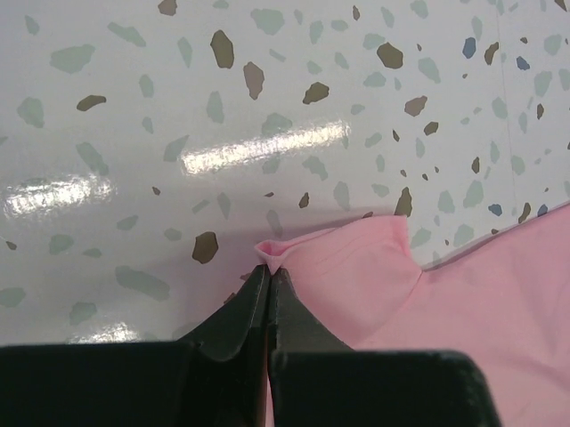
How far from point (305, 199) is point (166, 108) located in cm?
9.5

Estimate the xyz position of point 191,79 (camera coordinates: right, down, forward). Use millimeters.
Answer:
(-54, -75, 189)

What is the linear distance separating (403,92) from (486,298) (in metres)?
0.184

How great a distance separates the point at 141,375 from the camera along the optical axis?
32 millimetres

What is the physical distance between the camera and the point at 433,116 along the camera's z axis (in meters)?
0.248

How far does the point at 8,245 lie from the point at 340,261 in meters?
0.185

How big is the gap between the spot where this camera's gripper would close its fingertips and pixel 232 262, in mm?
65

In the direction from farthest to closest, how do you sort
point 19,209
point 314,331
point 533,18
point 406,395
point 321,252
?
point 533,18 > point 321,252 > point 19,209 > point 314,331 > point 406,395

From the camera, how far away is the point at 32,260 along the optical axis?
0.564 feet

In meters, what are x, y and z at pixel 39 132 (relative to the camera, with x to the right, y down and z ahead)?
(-0.123, -0.041, 0.168)

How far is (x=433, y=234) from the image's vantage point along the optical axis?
259 mm

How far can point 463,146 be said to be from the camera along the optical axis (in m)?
0.260

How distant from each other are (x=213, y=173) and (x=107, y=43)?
8.4 cm

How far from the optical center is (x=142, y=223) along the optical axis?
188mm

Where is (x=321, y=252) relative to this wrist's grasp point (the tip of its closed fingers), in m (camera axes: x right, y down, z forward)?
(0.028, -0.001, 0.075)

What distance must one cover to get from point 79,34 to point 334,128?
146mm

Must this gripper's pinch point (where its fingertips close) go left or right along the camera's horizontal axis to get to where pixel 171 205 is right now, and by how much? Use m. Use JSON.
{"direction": "left", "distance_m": 0.058}

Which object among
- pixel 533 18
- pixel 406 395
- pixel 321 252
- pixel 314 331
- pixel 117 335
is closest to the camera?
pixel 406 395

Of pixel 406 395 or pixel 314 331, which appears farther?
pixel 314 331

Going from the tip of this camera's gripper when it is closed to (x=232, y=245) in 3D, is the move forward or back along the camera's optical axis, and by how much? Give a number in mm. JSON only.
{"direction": "forward", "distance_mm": 58}

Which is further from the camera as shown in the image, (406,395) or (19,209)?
(19,209)

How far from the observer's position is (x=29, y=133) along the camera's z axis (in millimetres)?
166

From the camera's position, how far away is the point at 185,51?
7.35 inches

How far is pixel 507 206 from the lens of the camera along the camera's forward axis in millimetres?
283

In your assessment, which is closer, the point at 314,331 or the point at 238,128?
the point at 314,331

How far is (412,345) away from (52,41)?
297 millimetres

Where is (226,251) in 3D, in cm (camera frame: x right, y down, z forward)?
(-3.8, 2.1, 20.6)
